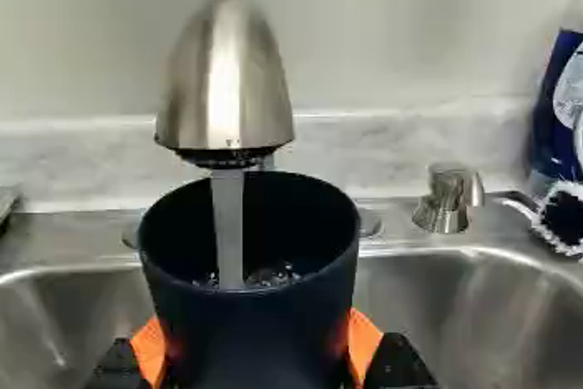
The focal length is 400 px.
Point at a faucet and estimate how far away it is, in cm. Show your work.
Position in the image: (455, 183)
Edge pixels: (440, 231), (463, 166)
Apparent span = √((463 − 440)² + (231 − 166)²) = 69 px
Physical span ≈ 6.4 cm
Distance = focal length × physical span / apparent span = 400 × 6.4 / 69 = 37.1 cm
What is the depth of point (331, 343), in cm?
11.7
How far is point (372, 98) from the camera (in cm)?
43.8
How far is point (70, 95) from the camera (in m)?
0.419
